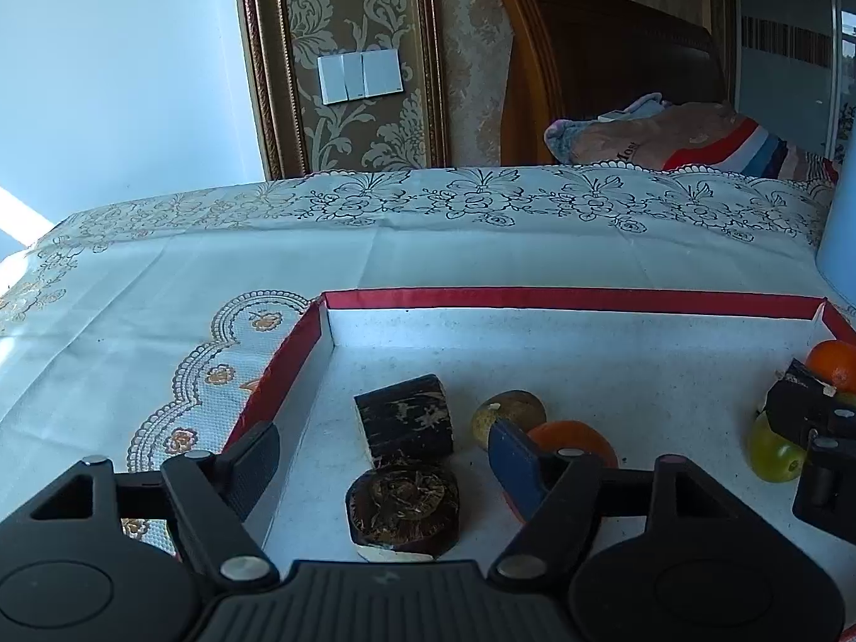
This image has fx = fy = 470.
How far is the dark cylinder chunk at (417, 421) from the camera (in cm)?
17.8
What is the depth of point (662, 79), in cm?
133.0
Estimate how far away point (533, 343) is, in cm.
24.0
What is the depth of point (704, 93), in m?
1.61
